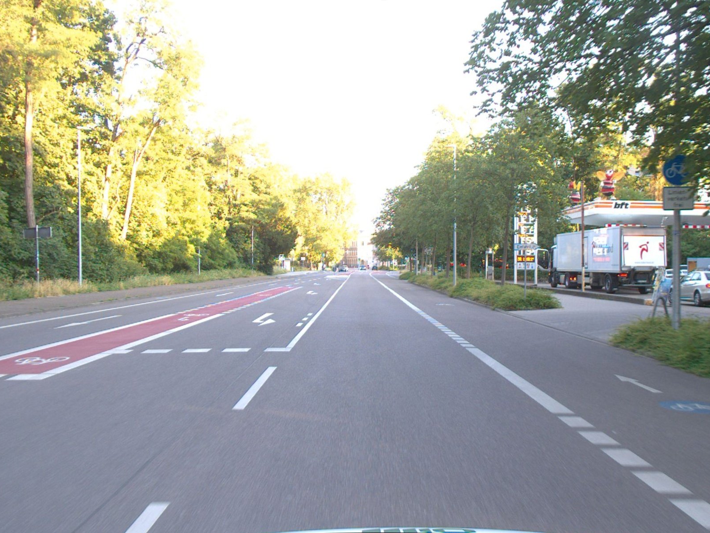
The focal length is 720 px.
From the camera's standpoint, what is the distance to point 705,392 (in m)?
8.92

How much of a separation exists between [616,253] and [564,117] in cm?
2949

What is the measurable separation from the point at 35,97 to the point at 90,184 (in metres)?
8.68

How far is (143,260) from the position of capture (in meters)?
55.8

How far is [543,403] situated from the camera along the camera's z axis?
8.21 m

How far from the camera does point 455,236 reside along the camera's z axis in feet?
145

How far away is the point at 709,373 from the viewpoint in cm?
1030

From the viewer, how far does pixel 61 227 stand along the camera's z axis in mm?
41005

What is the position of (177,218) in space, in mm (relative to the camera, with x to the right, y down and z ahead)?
(-15188, -3912, 62012)

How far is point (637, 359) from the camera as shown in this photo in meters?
12.1

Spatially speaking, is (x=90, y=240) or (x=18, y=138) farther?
(x=90, y=240)

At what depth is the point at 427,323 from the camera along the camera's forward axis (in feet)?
63.9

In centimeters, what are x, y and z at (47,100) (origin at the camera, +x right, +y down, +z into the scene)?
(-1717, -885, 4063)

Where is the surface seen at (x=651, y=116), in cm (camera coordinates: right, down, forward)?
(487, -234, 1159)

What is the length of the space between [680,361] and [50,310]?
73.7 ft

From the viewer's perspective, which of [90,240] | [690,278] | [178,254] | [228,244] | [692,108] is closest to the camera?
[692,108]

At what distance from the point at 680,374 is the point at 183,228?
2263 inches

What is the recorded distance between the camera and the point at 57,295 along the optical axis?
116 feet

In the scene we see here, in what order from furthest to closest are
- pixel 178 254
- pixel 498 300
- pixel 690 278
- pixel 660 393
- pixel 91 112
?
pixel 178 254 > pixel 91 112 > pixel 690 278 > pixel 498 300 > pixel 660 393

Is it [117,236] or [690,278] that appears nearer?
[690,278]

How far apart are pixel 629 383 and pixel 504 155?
66.9 feet

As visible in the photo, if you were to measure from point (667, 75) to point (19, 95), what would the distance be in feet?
120

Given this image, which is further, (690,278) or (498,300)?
(690,278)
